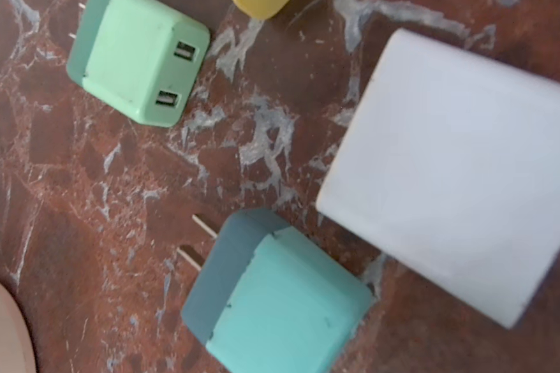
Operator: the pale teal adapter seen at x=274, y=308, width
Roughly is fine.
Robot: 2 inches
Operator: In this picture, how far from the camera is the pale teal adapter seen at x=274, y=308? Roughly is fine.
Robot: 5 inches
